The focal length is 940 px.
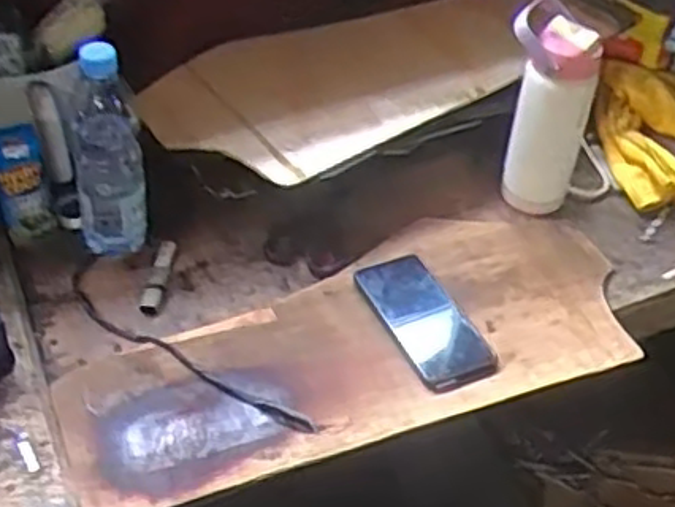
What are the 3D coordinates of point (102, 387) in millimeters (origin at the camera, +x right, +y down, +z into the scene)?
(-212, 120, 846)

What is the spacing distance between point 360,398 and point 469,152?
1.153ft

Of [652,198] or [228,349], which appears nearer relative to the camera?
[228,349]

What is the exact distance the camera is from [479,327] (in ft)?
2.990

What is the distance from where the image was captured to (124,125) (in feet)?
2.883

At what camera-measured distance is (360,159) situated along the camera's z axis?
96.5 centimetres

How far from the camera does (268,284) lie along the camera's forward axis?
95.3 centimetres

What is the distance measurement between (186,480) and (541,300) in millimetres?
393

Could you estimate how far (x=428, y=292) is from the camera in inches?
36.49

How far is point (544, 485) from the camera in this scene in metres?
1.648

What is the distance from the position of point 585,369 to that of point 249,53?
48.8cm

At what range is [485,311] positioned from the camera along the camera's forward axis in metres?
0.929

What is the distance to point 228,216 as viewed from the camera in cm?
100.0

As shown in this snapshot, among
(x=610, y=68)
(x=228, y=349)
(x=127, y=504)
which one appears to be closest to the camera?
(x=127, y=504)

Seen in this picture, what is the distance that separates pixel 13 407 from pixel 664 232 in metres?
0.697

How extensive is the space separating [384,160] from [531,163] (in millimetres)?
159

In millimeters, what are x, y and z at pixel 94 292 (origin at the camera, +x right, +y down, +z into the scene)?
(-242, 39, 935)

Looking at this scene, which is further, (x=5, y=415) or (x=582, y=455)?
(x=582, y=455)

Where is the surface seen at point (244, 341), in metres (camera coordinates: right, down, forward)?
(-0.088, 0.083, 0.889)

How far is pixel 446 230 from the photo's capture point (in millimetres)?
1012

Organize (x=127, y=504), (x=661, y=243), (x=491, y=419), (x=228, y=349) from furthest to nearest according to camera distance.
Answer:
(x=491, y=419), (x=661, y=243), (x=228, y=349), (x=127, y=504)

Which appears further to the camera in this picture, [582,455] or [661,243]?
[582,455]

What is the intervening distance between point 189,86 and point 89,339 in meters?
0.302
